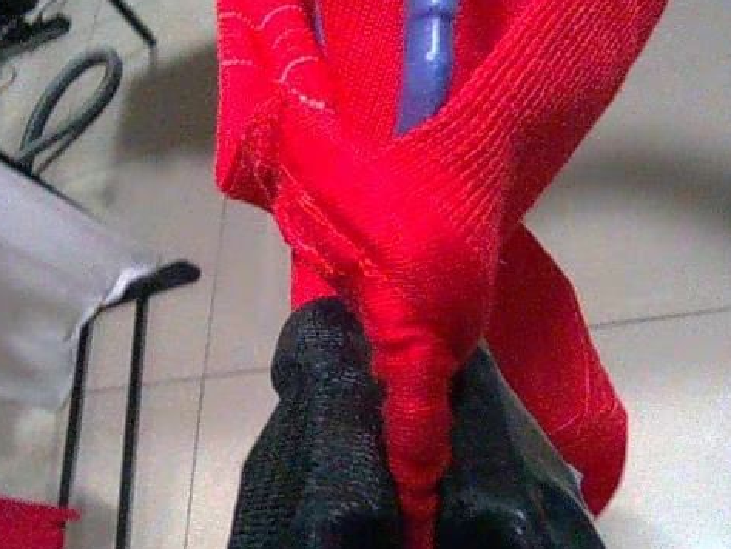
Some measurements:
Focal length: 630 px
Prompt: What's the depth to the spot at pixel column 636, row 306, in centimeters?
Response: 81.7

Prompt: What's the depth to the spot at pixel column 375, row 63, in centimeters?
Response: 11.0

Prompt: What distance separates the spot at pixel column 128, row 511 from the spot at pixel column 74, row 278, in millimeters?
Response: 440

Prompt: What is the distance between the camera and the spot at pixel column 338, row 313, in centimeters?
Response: 7.2

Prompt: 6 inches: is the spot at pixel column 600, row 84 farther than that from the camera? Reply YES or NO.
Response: NO

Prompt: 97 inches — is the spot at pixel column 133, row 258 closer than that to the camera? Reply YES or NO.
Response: YES

